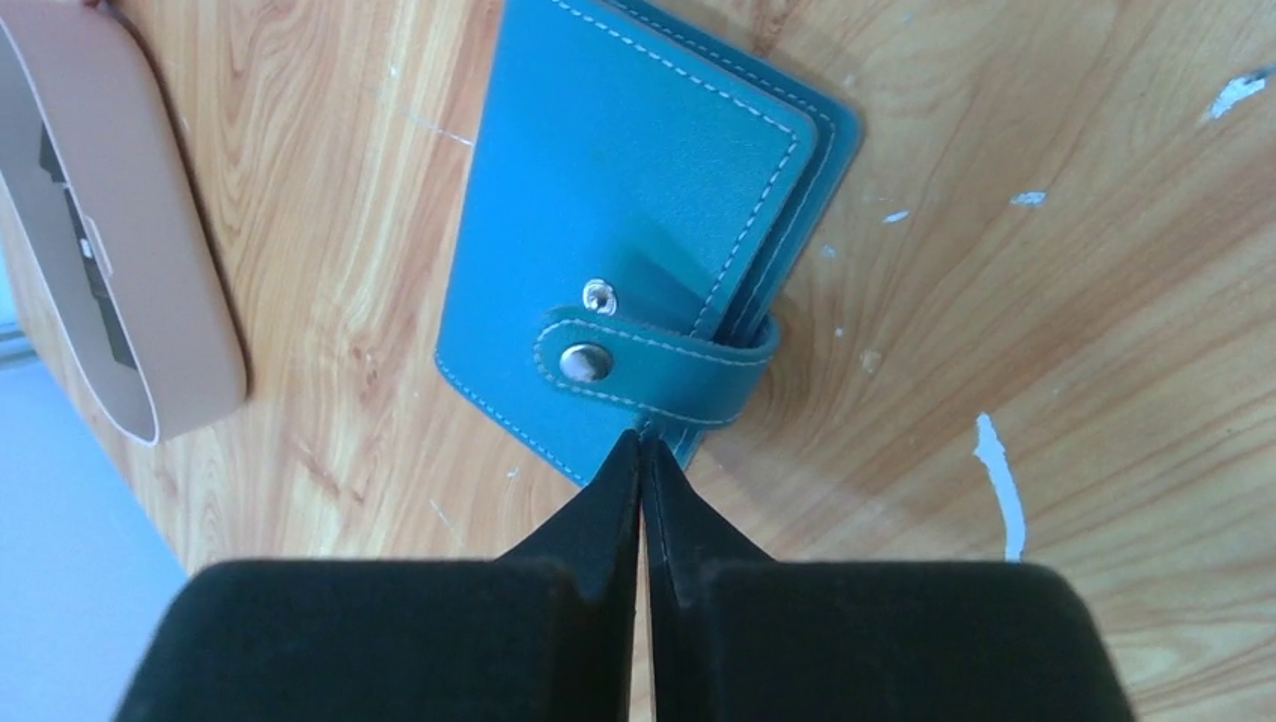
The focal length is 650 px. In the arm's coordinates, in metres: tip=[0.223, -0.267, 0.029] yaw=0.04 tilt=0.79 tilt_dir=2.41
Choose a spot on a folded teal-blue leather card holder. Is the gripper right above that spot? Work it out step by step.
Folded teal-blue leather card holder: at (632, 197)
Where the gripper would land: (685, 424)
Error right in the image ≈ -0.002 m
Error up in the image ≈ 0.056 m
Image right, in the arm's axes = (cos(yaw), sin(yaw)) = (cos(0.04), sin(0.04)) = (0.999, 0.040)
Image up, in the arm's axes = (-sin(yaw), cos(yaw)) = (-0.040, 0.999)
Move = error right × image right + error up × image up = -0.002 × (0.999, 0.040) + 0.056 × (-0.040, 0.999) = (-0.004, 0.056) m
Target = tip + move = (0.223, -0.267) + (-0.004, 0.056) = (0.219, -0.211) m
Length of the move = √((-0.004)² + 0.056²) = 0.056 m
Lined up (within 0.02 m)? 0.056 ≥ 0.02, so no
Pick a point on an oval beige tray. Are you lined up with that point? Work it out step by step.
Oval beige tray: at (172, 288)
Where the gripper would land: (685, 424)
Error right in the image ≈ -0.247 m
Error up in the image ≈ 0.003 m
Image right, in the arm's axes = (cos(yaw), sin(yaw)) = (cos(0.04), sin(0.04)) = (0.999, 0.040)
Image up, in the arm's axes = (-sin(yaw), cos(yaw)) = (-0.040, 0.999)
Move = error right × image right + error up × image up = -0.247 × (0.999, 0.040) + 0.003 × (-0.040, 0.999) = (-0.247, -0.007) m
Target = tip + move = (0.223, -0.267) + (-0.247, -0.007) = (-0.024, -0.274) m
Length of the move = √((-0.247)² + (-0.007)²) = 0.247 m
Lined up (within 0.02 m)? 0.247 ≥ 0.02, so no
